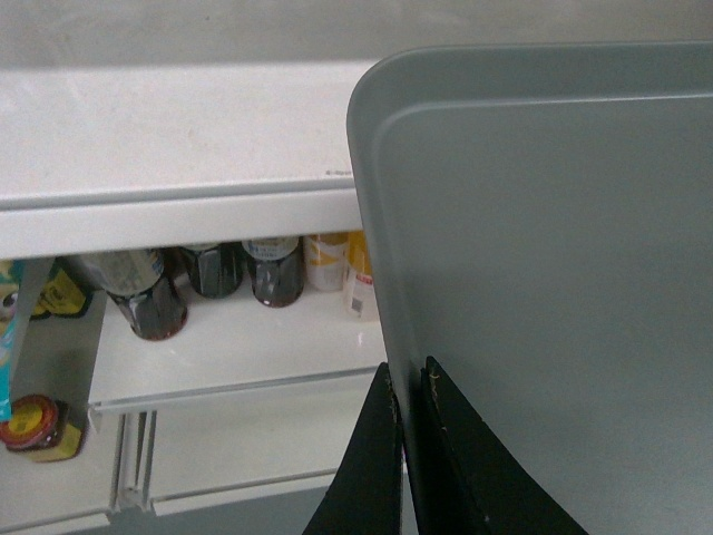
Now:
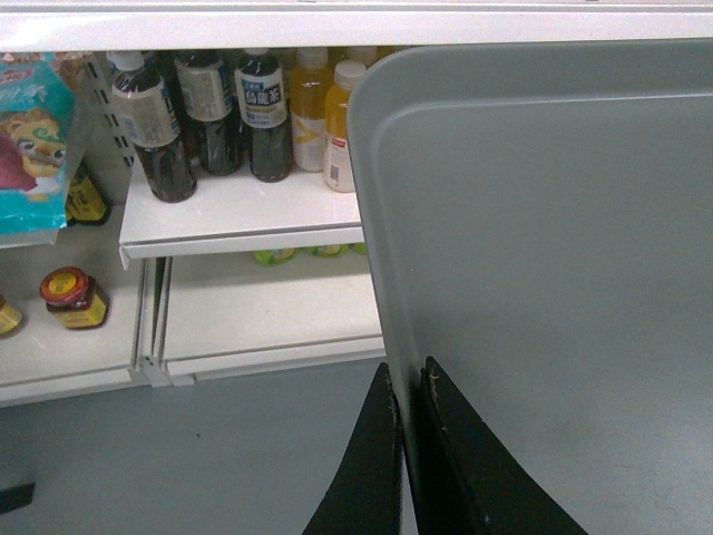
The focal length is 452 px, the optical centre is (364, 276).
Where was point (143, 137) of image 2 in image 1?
[115, 286]
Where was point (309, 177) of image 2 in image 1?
[325, 299]
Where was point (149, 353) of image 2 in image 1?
[133, 484]
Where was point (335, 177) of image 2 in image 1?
[358, 309]
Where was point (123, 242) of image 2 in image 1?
[93, 402]
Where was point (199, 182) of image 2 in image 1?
[191, 309]
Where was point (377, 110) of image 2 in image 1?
moved
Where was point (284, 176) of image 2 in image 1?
[295, 299]
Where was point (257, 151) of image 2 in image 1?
[262, 278]
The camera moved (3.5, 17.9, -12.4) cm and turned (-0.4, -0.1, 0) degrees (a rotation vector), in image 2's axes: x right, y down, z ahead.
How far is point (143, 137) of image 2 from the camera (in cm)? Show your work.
Same point in image 1: (115, 286)
Lens distortion: small
Without the rotation = (115, 286) rotated by (0.4, 0.1, 0) degrees = (116, 283)
Disparity in y = 283 - 137 = 146 px
Pixels from centre = 283 - 276 = 7 px
Depth = (focal length * move down - pixels from centre * move ahead) / disparity = (452 * 17.9 - 7 * (-12.4)) / 146 = (8090.8 - (-86.8)) / 146 = 8177.6 / 146 = 56.0 cm
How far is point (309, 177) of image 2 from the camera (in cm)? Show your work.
Same point in image 1: (325, 299)
Lens distortion: small
Without the rotation = (325, 299) rotated by (0.4, 0.1, 0) degrees = (326, 296)
Disparity in y = 296 - 177 = 119 px
Pixels from centre = 296 - 276 = 20 px
Depth = (focal length * move down - pixels from centre * move ahead) / disparity = (452 * 17.9 - 20 * (-12.4)) / 119 = (8090.8 - (-248)) / 119 = 8338.8 / 119 = 70.1 cm
